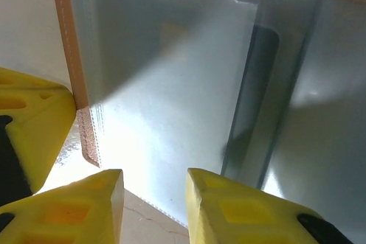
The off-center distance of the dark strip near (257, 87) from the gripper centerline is 2.6 cm to the right.
